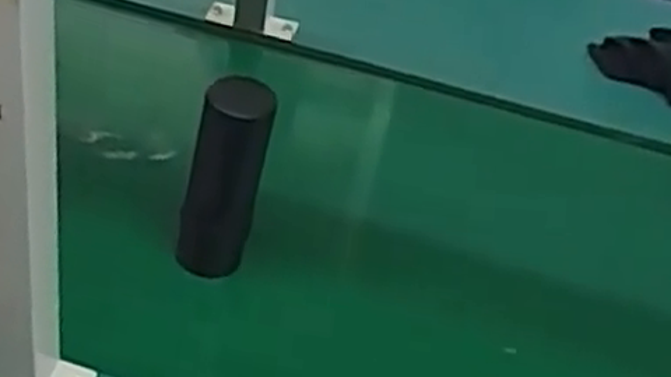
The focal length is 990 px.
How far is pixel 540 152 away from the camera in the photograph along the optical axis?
3.567ft

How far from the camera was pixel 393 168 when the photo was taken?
1.146 m

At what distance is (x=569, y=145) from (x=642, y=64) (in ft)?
0.605

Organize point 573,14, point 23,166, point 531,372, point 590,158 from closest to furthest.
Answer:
point 23,166, point 531,372, point 590,158, point 573,14

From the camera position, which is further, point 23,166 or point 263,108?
point 263,108

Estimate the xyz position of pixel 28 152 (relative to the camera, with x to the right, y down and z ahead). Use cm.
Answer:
(-16.9, -2.0, 53.4)

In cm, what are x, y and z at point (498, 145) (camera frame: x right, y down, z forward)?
(17.4, -4.6, 109.7)

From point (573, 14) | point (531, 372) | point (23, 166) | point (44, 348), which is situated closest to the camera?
point (23, 166)

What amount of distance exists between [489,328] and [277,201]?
0.712 feet

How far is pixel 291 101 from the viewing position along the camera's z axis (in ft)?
3.776

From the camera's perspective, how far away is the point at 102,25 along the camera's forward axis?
3.789ft

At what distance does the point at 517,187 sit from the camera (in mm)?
1108

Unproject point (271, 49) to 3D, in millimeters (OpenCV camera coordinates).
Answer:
(-72, -157, 1115)

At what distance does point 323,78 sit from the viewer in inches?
44.14

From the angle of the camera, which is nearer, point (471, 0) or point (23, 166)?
point (23, 166)

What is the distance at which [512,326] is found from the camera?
2.877 ft

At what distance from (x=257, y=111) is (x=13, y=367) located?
25.2cm

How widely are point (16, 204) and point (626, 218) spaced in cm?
71.6

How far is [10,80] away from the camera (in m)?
0.504

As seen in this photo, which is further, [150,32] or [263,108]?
[150,32]

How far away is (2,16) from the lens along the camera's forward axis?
1.556 feet

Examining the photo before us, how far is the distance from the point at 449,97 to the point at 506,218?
15.3cm

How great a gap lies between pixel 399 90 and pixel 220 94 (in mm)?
401
